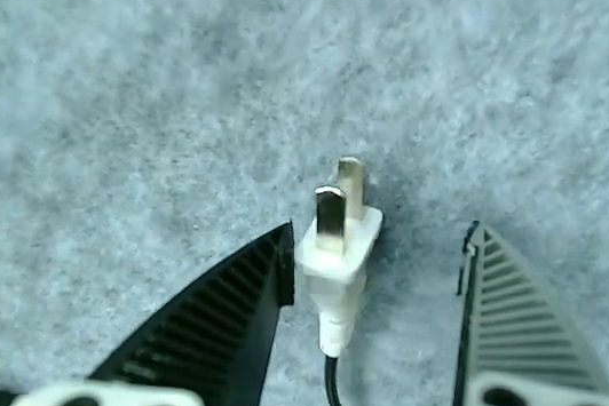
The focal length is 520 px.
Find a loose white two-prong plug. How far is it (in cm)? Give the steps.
Pixel: (340, 255)
Opposite edges: (300, 246), (364, 263)
Apparent span = sqrt((364 - 300)^2 + (263 - 246)^2) = 66 px
Actual span: about 1.5 cm
Depth = focal length * actual span / apparent span = 520 * 1.5 / 66 = 11.8 cm
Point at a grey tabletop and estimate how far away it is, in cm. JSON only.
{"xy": [128, 29], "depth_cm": 10.8}
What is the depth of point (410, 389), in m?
0.16
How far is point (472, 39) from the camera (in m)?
0.10
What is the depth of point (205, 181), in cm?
12.6
